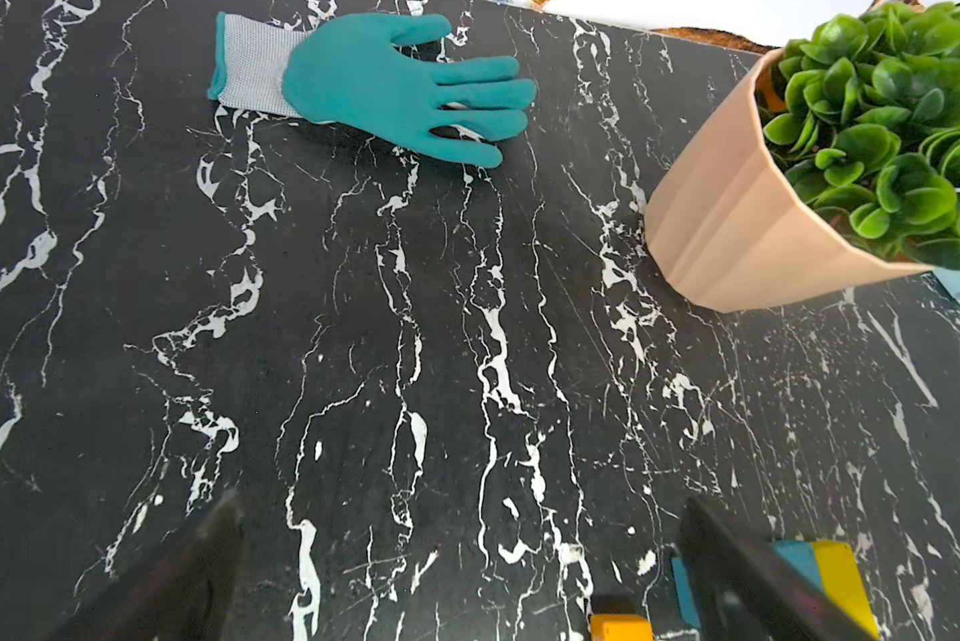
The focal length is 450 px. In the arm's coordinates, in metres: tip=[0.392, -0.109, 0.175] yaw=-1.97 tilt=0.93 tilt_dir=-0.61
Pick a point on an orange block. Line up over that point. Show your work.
Orange block: pixel (622, 631)
Where the gripper would land: (385, 503)
Gap right in the image ≈ 0.123 m
Gap up in the image ≈ -0.057 m
Image right, in the arm's axes = (cos(yaw), sin(yaw)) = (cos(-1.97), sin(-1.97)) = (-0.389, -0.921)
Image up, in the arm's axes = (-sin(yaw), cos(yaw)) = (0.921, -0.389)
Move = gap right · image right + gap up · image up = 0.123 · (-0.389, -0.921) + (-0.057) · (0.921, -0.389) = (-0.100, -0.091) m
New position = tip + move = (0.392, -0.109) + (-0.100, -0.091) = (0.292, -0.200) m
Distance to move = √((-0.100)² + (-0.091)²) = 0.135 m
Lined up before moving (within 0.02 m)? 0.135 ≥ 0.02, so no
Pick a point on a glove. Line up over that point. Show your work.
Glove: pixel (354, 80)
Where the gripper would land: (385, 503)
Gap right in the image ≈ -0.042 m
Gap up in the image ≈ 0.238 m
Image right, in the arm's axes = (cos(yaw), sin(yaw)) = (cos(-1.97), sin(-1.97)) = (-0.389, -0.921)
Image up, in the arm's axes = (-sin(yaw), cos(yaw)) = (0.921, -0.389)
Move = gap right · image right + gap up · image up = -0.042 · (-0.389, -0.921) + 0.238 · (0.921, -0.389) = (0.236, -0.054) m
New position = tip + move = (0.392, -0.109) + (0.236, -0.054) = (0.628, -0.163) m
Distance to move = √(0.236² + (-0.054)²) = 0.242 m
Lined up before moving (within 0.02 m)? 0.242 ≥ 0.02, so no
